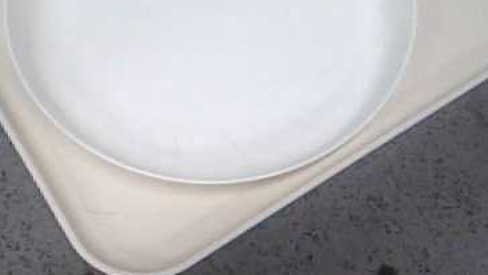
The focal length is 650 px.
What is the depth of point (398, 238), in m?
0.277
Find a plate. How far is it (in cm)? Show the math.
Position in the image: (211, 22)
Endpoints: (8, 36), (414, 36)
Span in the image = 414 - 8 = 406 px
True span ≈ 18.2 cm
Distance from the camera = focal length · true span / span in the image = 650 · 18.2 / 406 = 29.1 cm
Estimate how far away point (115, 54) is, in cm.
30.5
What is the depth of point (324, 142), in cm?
28.5
